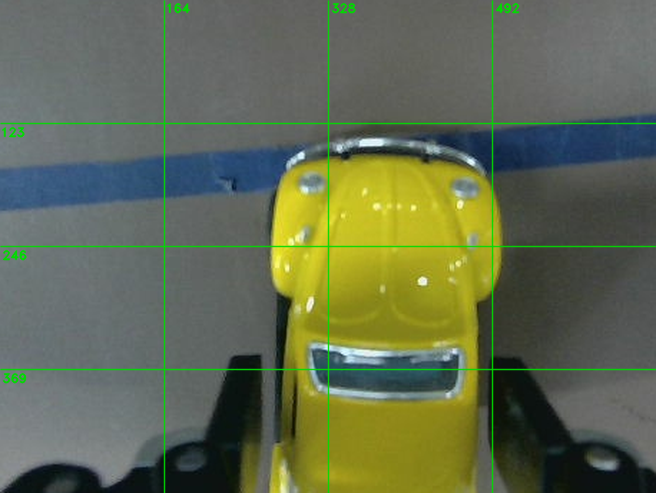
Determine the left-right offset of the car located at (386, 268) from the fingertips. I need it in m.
0.001 m right
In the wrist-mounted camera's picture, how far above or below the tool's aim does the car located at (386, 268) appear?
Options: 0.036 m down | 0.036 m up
0.036 m up
